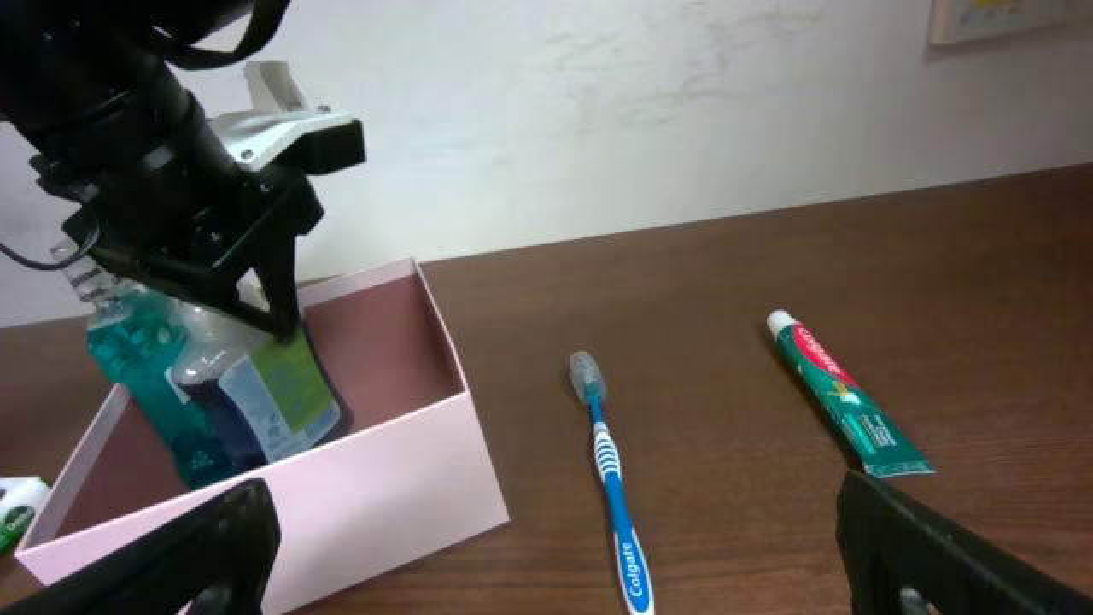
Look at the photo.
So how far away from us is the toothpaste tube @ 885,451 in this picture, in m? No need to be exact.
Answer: 0.28
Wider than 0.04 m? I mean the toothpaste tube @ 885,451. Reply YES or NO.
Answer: NO
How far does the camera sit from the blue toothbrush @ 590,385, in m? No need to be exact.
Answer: 0.37
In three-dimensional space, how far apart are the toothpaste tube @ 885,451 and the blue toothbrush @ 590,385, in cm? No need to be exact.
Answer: 17
